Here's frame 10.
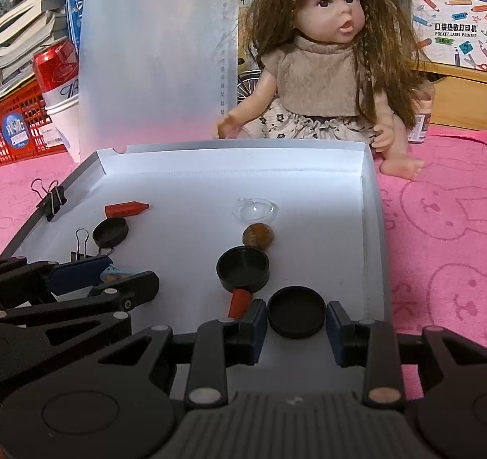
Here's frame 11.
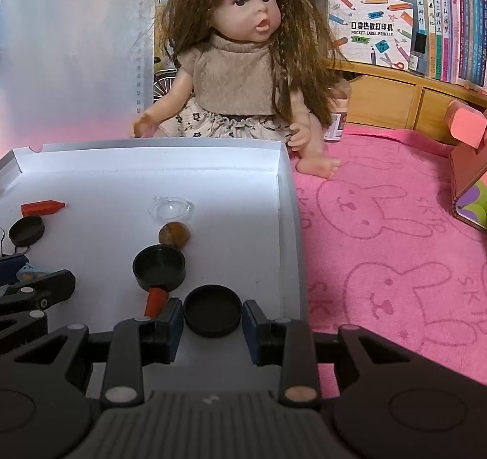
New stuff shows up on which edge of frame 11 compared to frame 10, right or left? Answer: right
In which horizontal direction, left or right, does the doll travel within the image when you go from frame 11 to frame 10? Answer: right
